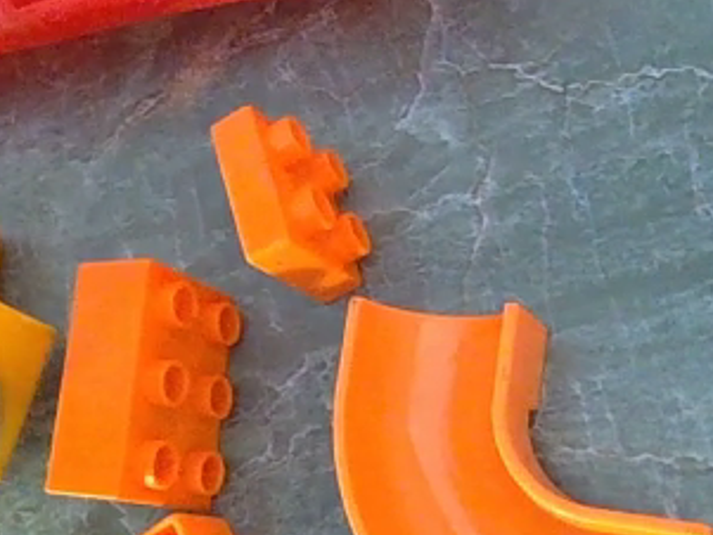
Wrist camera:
The actual distance between the orange brick @ (148, 382) and the spot at (418, 479) is close to 55 mm.
The camera sees the orange brick @ (148, 382) at a depth of 175 mm.
The spot at (453, 434) has a depth from the camera of 162 mm.
Measured from the camera, the spot at (418, 379) is 169 mm away.
The distance between the lens and the spot at (418, 479) is 162 mm.
The estimated depth of the spot at (709, 268) from the camera is 166 mm.
The depth of the spot at (330, 330) is 195 mm.
The vector from the spot at (131, 481) to the spot at (76, 474) has a length of 12 mm.
